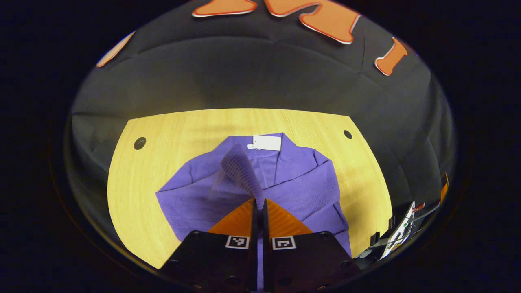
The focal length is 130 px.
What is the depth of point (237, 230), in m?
0.078
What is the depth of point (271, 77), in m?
0.344
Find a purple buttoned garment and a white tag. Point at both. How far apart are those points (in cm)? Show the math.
Purple buttoned garment: pixel (217, 194), depth: about 27.0 cm
White tag: pixel (265, 143), depth: about 41.7 cm
Difference across the image: about 18.0 cm
Depth difference = 41.7 - 27.0 = 14.7 cm
Distance = sqrt(difference across the image^2 + depth difference^2) = sqrt(18.0^2 + 14.7^2) = 23.2 cm
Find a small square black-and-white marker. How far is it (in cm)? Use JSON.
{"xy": [237, 242], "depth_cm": 5.9}
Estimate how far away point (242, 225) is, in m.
0.086
